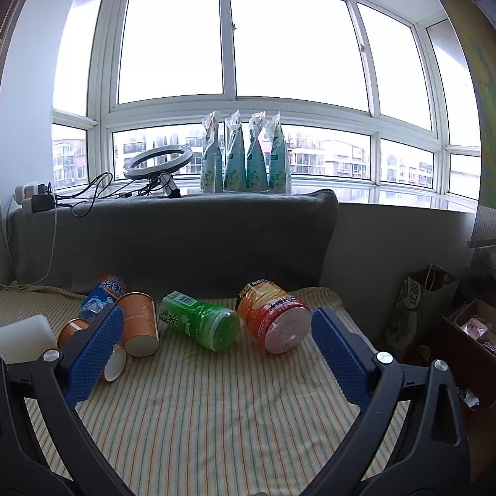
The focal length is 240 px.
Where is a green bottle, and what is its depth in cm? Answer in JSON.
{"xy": [213, 326], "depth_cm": 30.0}
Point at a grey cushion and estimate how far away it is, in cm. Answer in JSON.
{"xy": [200, 245], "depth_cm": 48.2}
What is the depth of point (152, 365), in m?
0.295
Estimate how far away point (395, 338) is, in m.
0.503
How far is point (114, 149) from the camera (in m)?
1.180
